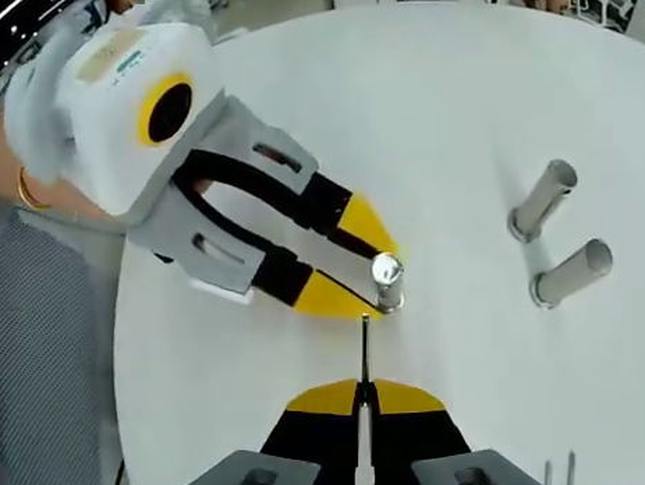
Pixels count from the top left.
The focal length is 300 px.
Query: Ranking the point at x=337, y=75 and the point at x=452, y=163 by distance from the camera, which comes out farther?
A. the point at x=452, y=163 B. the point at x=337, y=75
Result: B
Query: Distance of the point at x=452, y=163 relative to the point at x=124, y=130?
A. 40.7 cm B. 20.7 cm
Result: B
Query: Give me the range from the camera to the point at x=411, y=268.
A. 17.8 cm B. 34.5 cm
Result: A
